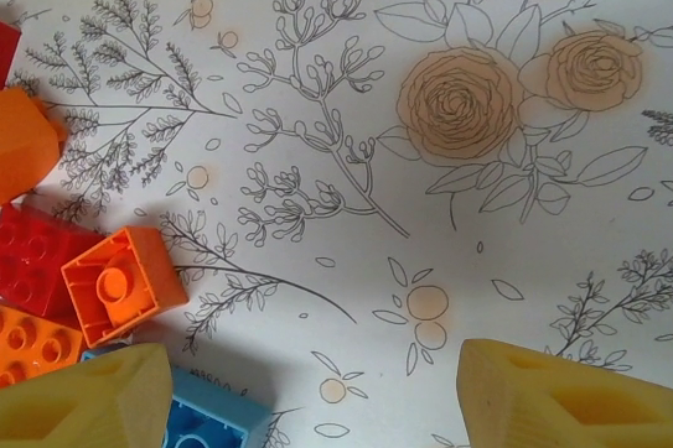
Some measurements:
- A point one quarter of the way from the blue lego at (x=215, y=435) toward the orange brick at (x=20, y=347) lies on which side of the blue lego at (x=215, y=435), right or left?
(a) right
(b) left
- b
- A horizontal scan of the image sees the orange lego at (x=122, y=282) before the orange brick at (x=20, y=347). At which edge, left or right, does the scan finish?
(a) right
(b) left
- b
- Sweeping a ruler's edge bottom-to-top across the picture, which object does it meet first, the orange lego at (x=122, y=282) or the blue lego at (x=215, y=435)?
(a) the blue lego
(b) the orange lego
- a
